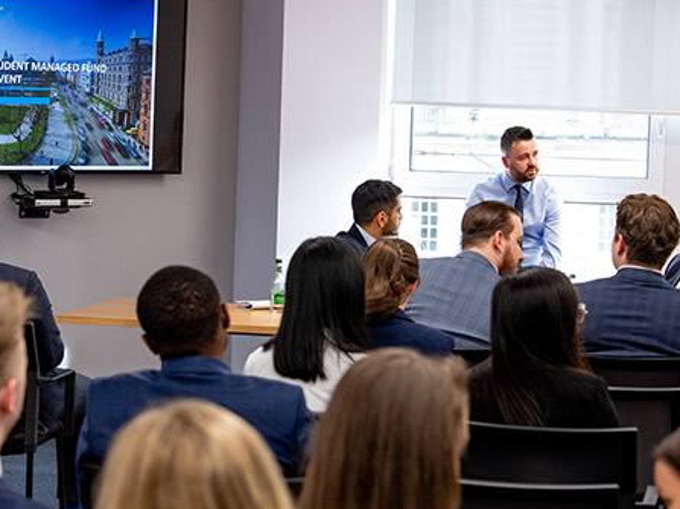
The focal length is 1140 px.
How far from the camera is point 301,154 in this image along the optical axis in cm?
635

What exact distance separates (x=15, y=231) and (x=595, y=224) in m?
3.44

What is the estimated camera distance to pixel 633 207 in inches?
162

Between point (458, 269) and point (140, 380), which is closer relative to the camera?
point (140, 380)

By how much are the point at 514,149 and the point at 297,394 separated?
13.1 feet

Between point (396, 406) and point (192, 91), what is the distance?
17.6ft

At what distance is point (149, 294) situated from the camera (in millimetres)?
2575

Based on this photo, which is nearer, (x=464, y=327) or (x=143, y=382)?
(x=143, y=382)

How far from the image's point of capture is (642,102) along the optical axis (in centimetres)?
674

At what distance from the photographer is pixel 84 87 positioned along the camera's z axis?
639 cm

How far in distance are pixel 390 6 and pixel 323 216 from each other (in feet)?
4.30

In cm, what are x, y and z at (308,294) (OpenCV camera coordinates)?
(-9, 11, 312)

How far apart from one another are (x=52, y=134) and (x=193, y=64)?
93 centimetres

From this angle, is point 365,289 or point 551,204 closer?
point 365,289

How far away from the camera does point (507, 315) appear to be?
2847 mm

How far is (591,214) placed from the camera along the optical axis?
23.0 feet

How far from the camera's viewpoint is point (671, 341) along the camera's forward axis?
3816mm

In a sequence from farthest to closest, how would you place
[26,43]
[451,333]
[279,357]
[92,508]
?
[26,43] → [451,333] → [279,357] → [92,508]

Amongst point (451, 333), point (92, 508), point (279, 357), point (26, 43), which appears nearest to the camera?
point (92, 508)

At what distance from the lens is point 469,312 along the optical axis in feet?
13.6

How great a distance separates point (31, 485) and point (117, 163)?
101 inches

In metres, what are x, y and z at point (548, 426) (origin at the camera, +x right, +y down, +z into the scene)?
(0.51, 0.42, 2.82)

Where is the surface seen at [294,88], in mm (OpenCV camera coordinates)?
(-253, -920, 6327)
